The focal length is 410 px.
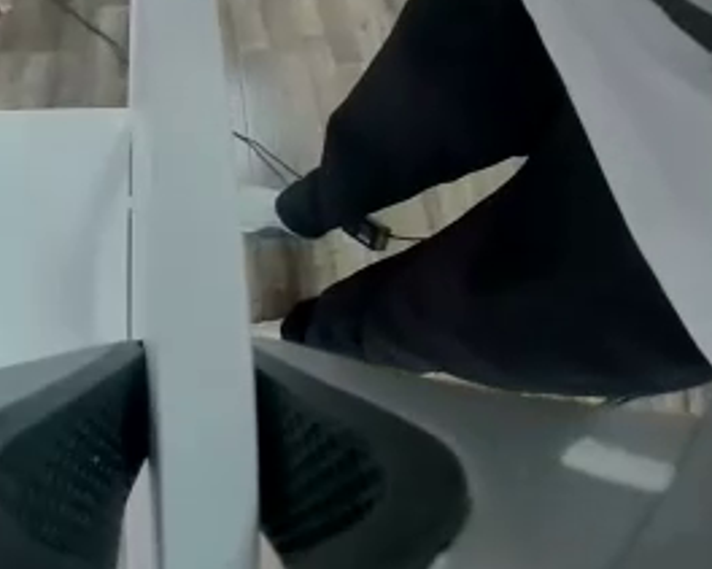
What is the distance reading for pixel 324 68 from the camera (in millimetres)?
1100

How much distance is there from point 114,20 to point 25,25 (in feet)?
0.906

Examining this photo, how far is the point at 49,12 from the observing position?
29.34 inches

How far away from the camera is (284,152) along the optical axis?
1.007 metres

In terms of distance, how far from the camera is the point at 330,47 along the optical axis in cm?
112.1

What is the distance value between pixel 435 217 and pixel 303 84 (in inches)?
20.01

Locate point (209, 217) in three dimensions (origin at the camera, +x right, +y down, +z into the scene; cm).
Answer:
(-3.4, -1.5, 9.3)

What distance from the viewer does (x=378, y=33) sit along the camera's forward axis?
1210mm

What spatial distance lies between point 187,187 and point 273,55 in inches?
44.83

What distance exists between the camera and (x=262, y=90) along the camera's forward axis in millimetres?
1005

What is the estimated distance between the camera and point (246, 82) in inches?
38.93

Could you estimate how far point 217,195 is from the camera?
0.094 metres

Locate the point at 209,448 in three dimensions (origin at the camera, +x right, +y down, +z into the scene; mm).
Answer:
(-29, 37, 88)

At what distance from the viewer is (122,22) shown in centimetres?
84.5

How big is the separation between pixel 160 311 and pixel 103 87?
3.415ft

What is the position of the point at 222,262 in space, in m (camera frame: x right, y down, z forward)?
(-0.030, -0.004, 0.095)
